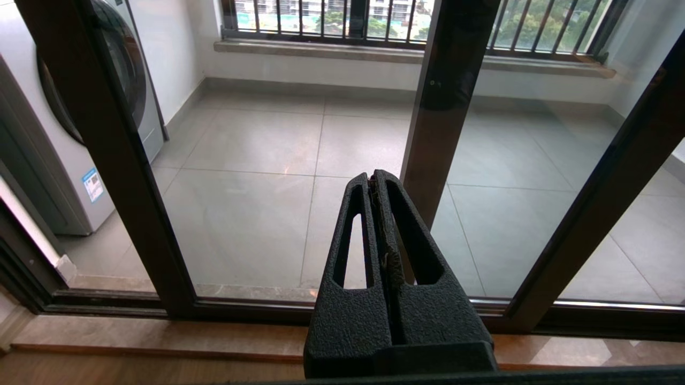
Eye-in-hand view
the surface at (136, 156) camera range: 56.2 cm
